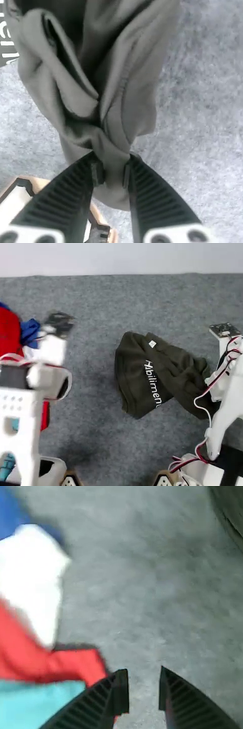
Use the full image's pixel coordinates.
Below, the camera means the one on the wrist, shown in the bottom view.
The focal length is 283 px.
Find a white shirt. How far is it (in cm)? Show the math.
Position in the image: (27, 577)
Edges: (2, 601), (59, 547)
Span in the image = √((59 − 2)² + (601 − 547)²) = 79 px
True span ≈ 6.7 cm
Distance from the camera = focal length × true span / span in the image = 283 × 6.7 / 79 = 24.0 cm
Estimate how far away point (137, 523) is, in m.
0.250
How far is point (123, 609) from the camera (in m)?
0.254
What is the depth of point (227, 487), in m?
0.242
